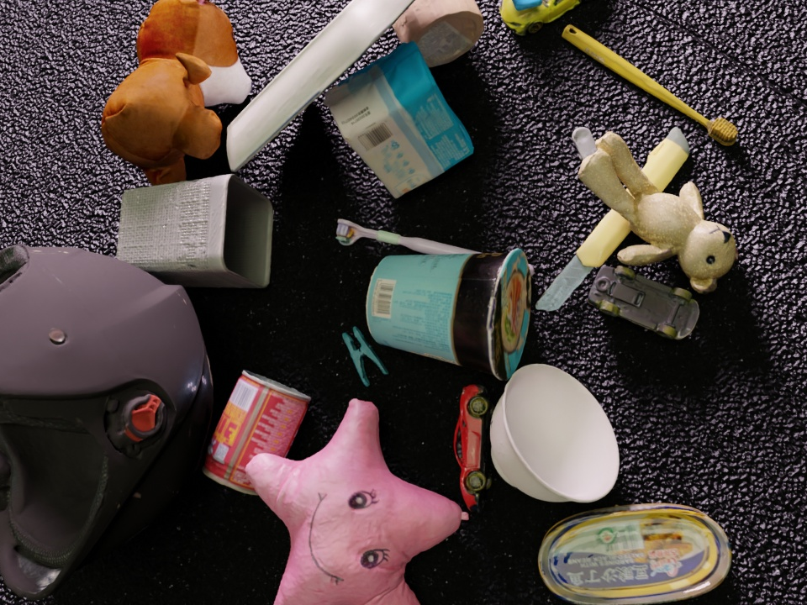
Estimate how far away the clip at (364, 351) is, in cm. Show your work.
Edge pixels: (353, 327), (385, 375)
True size ≈ 5.2 cm
Size in the image = √((385 - 353)² + (375 - 327)²) = 58 px
Focal length ≈ 770 px
Distance from the camera = focal length × true size / size in the image = 770 × 5.2 / 58 = 69.0 cm
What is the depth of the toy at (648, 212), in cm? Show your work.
Edge pixels: (578, 170), (732, 267)
True size ≈ 15.2 cm
Size in the image = √((732 - 578)² + (267 - 170)²) = 182 px
Distance from the camera = focal length × true size / size in the image = 770 × 15.2 / 182 = 64.3 cm
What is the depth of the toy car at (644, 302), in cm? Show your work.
Edge pixels: (593, 280), (697, 321)
True size ≈ 9.5 cm
Size in the image = √((697 - 593)² + (321 - 280)²) = 112 px
Distance from the camera = focal length × true size / size in the image = 770 × 9.5 / 112 = 65.3 cm
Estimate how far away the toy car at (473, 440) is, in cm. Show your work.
Edge pixels: (470, 384), (472, 510)
True size ≈ 10.7 cm
Size in the image = √((472 - 470)² + (510 - 384)²) = 126 px
Distance from the camera = focal length × true size / size in the image = 770 × 10.7 / 126 = 65.4 cm
